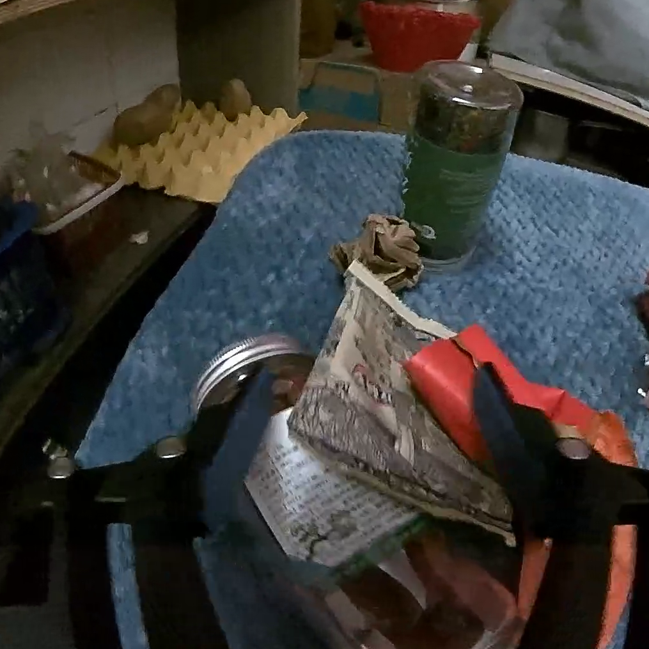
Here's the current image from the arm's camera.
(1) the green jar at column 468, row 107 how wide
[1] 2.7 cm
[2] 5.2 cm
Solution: [2] 5.2 cm
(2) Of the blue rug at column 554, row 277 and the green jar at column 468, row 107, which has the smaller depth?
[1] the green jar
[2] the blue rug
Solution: [1] the green jar
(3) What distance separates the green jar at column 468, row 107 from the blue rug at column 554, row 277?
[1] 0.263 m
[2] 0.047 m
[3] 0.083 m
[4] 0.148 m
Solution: [4] 0.148 m
